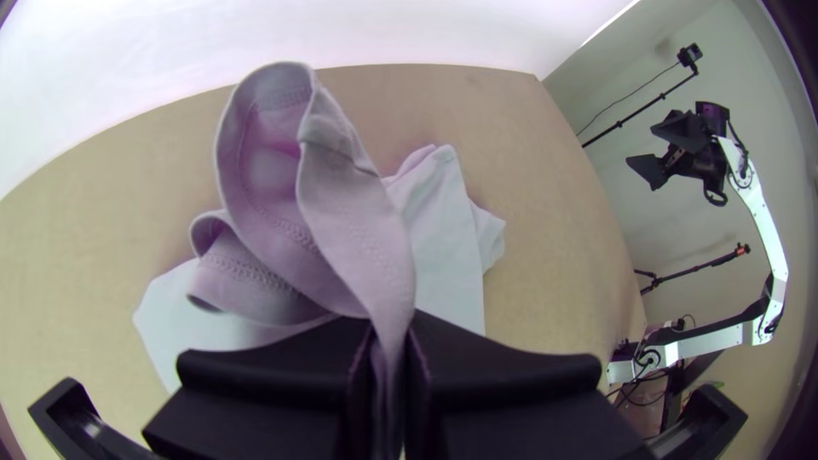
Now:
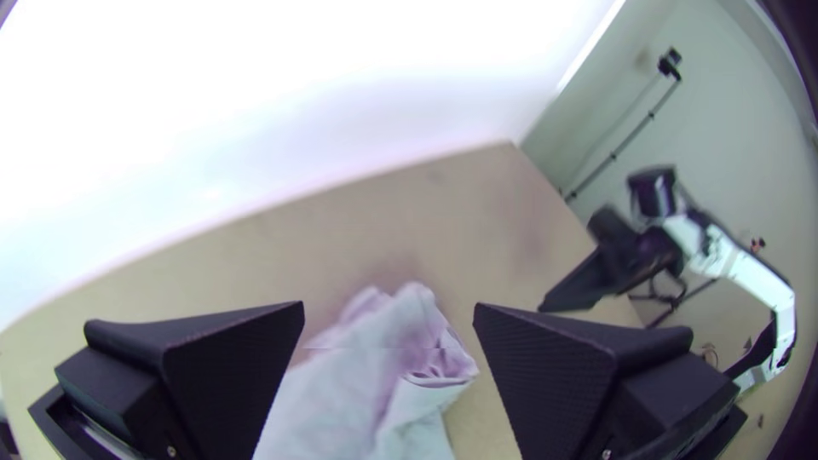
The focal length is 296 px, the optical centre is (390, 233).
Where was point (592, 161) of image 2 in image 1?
[597, 124]
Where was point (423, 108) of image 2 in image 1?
[472, 21]
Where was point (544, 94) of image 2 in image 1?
[569, 45]
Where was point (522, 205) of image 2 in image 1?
[543, 128]
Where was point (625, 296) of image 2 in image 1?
[621, 239]
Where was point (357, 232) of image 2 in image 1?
[406, 105]
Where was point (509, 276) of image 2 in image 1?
[532, 179]
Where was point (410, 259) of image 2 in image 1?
[452, 138]
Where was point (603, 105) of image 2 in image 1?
[617, 76]
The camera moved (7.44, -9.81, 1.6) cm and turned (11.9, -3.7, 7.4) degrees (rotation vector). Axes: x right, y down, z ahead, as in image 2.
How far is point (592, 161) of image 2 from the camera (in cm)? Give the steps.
In image 1: (597, 124)
Lens distortion: too large to triangulate
Depth by eye ≈ 123.4 cm
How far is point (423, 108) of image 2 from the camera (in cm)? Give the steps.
In image 1: (472, 21)
Lens distortion: too large to triangulate
Depth by eye ≈ 45.3 cm
